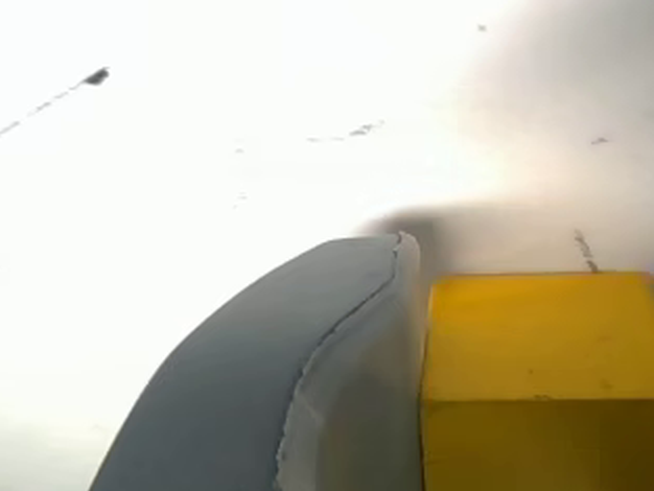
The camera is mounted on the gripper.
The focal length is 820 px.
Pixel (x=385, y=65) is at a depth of 0.141 metres.
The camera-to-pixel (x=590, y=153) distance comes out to 0.140 metres.
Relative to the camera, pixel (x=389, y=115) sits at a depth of 0.145 metres.
